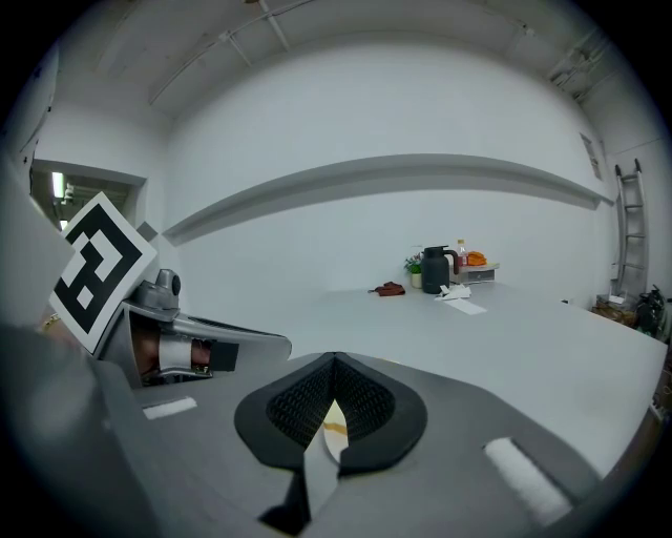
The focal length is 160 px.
Operator: what depth is the surface at 212,152 at
A rough figure will do.
Robot: 89 centimetres
Operator: Please compare the surface at 441,143 and the surface at 274,206 and say which is nearer to the camera.
Robot: the surface at 441,143
Operator: Please determine how far apart the surface at 252,316 and the surface at 422,147 are. A rough figure will do.
Robot: 157 centimetres
